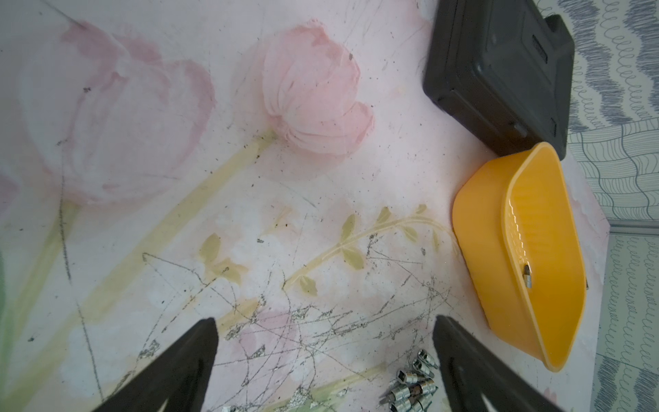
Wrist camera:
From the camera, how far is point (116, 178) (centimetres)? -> Looks like 13.4 cm.
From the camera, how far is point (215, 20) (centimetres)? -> Looks like 16.2 cm.
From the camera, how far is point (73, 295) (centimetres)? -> Looks like 12.4 cm.
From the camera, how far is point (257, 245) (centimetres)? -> Looks like 17.2 cm.
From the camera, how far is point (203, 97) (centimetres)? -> Looks like 15.7 cm.
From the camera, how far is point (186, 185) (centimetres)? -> Looks like 15.1 cm.
